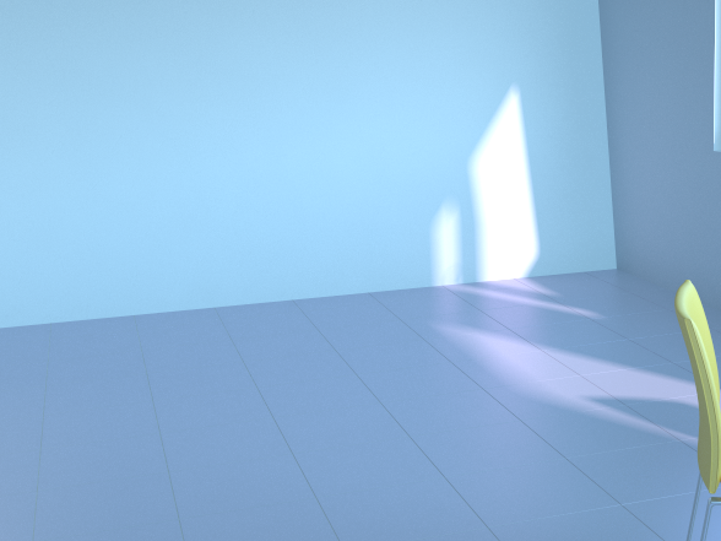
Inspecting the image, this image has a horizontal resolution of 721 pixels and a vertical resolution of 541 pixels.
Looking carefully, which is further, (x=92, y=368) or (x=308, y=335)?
(x=308, y=335)

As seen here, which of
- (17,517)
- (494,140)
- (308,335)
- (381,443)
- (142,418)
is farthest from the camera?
(494,140)

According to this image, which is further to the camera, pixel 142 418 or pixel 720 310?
pixel 720 310

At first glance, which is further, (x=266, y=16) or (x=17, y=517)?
(x=266, y=16)

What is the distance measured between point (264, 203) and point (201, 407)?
1628mm

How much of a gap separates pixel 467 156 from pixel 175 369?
6.49 feet

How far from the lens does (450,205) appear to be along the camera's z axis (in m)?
5.53

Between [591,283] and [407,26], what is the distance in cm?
159

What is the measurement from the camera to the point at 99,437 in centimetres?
370

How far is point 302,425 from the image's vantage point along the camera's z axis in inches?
146

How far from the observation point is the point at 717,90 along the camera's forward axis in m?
4.71

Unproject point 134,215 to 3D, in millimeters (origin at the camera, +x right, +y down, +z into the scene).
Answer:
(-1083, -265, 5222)

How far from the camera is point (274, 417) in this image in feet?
12.5

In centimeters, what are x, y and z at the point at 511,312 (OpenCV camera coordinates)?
(70, 19, 501)

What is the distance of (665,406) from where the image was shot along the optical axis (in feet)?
12.1

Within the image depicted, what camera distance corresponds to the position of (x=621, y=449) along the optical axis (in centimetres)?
336

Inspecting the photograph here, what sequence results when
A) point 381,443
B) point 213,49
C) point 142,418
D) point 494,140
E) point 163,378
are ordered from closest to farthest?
point 381,443, point 142,418, point 163,378, point 213,49, point 494,140

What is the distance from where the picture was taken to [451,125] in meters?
5.51

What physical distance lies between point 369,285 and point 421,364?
128 cm

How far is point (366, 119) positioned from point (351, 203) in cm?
42

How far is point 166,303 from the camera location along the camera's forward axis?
210 inches

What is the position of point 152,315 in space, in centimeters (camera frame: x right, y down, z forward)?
(-101, 22, 529)

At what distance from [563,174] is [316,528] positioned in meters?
3.21
